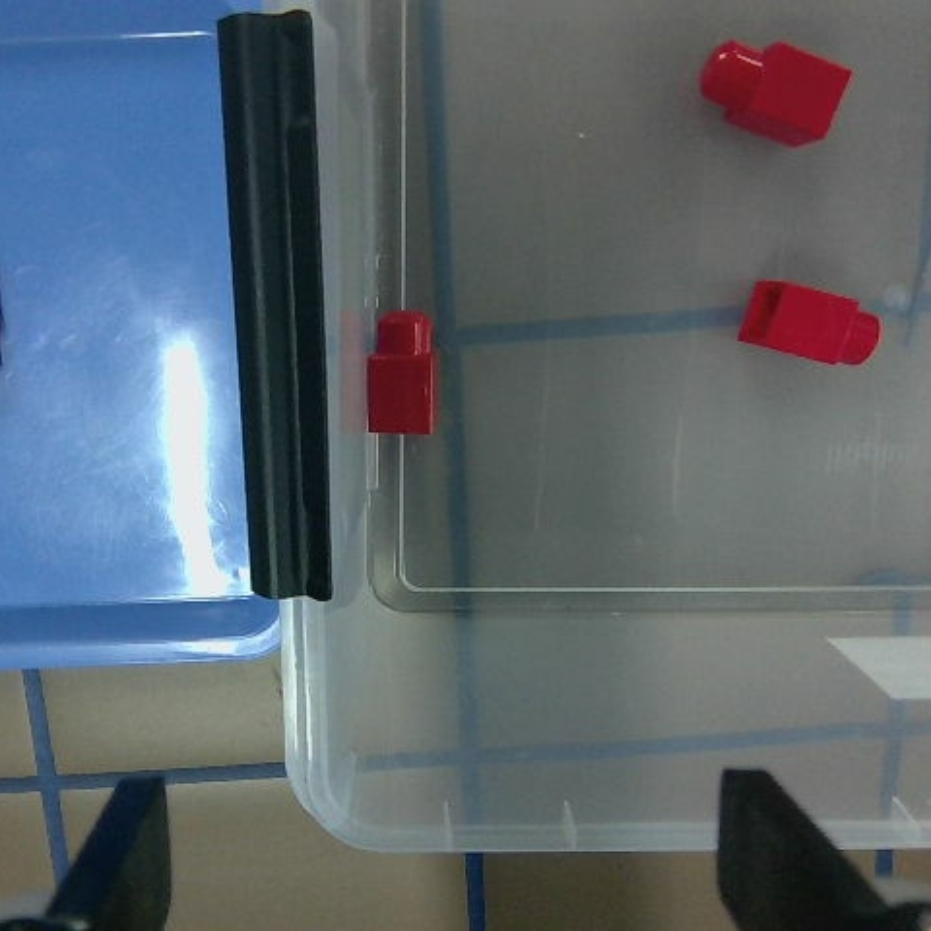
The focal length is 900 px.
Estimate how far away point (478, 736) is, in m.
0.505
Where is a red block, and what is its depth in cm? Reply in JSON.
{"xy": [782, 92], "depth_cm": 39.8}
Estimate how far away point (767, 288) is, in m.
0.432
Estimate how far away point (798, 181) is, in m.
0.438
